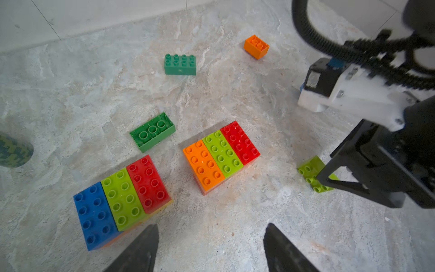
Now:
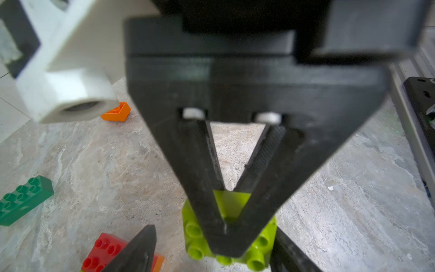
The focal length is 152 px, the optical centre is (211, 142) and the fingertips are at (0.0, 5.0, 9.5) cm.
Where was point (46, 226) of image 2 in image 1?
[187, 91]
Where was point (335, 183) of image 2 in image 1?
[393, 219]
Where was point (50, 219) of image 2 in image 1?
[190, 89]
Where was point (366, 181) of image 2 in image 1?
[419, 237]
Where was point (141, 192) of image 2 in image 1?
[251, 117]
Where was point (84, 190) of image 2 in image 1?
[215, 87]
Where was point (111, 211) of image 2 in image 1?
[228, 113]
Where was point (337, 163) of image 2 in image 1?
[405, 211]
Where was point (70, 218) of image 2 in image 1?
[202, 97]
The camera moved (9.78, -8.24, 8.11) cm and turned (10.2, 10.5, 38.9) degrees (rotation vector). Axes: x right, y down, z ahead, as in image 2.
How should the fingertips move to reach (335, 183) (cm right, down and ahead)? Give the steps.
Same point in image 1: (393, 219)
Lens distortion: small
Without the rotation = (393, 219) rotated by (-10.2, -10.5, -38.9) degrees = (355, 127)
Parallax in y = 127 - 183 = -56 px
Pixels from centre = 127 - 142 = -15 px
Depth = (focal length * move down - pixels from centre * move ahead) / parallax = (152 * (-8.24) - (-15) * 8.11) / (-56) = (-1252.48 - (-121.65)) / (-56) = -1130.83 / (-56) = 20.2 cm
Right of the camera ≈ 16.5 cm
Down from the camera ≈ 5.1 cm
Offset = (right, down, depth) - fingertips = (16.5, 5.1, 20.2) - (0.0, 5.0, 9.5) = (16.5, 0.1, 10.7) cm
Between the fingers? no
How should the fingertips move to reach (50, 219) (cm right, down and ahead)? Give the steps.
Same point in image 1: (190, 89)
Lens distortion: small
Without the rotation = (190, 89) rotated by (-10.2, -10.5, -38.9) degrees = (143, 148)
Parallax in x = 143 - 50 = 93 px
Pixels from centre = 143 - 211 = -68 px
Depth = (focal length * move right - pixels from centre * move ahead) / parallax = (152 * 9.78 - (-68) * 8.11) / 93 = (1486.56 - (-551.48)) / 93 = 2038.04 / 93 = 21.9 cm
Right of the camera ≈ -23.3 cm
Down from the camera ≈ 10.4 cm
Offset = (right, down, depth) - fingertips = (-23.3, 10.4, 21.9) - (0.0, 5.0, 9.5) = (-23.3, 5.4, 12.4) cm
Between the fingers? no
